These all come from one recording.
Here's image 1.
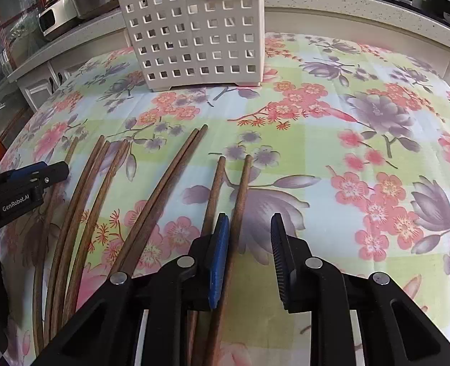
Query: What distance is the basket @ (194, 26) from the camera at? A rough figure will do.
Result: It's about 17 cm away.
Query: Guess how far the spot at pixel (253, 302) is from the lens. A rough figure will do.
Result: It's about 11 cm away.
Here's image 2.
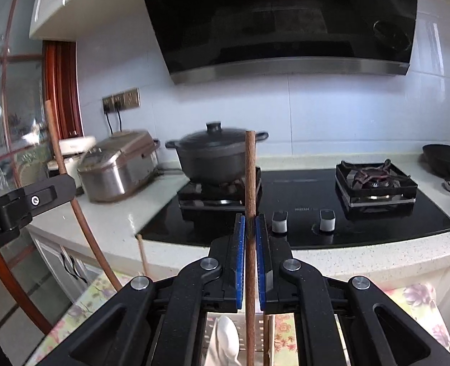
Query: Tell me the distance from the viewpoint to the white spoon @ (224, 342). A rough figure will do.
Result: The white spoon @ (224, 342) sits about 22 cm away.
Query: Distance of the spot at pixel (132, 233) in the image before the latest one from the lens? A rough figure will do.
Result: Looks like 14 cm.
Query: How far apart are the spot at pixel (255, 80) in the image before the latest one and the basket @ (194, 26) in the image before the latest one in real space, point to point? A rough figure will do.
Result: Just about 9 cm.
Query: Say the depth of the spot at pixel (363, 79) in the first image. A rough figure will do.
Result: About 22 cm from the camera.
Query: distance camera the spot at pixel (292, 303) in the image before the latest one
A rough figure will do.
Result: That's 6 cm.
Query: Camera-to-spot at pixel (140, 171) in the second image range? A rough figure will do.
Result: Close to 78 cm.
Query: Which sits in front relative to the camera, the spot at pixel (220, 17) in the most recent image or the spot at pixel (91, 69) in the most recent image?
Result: The spot at pixel (220, 17) in the most recent image sits closer.
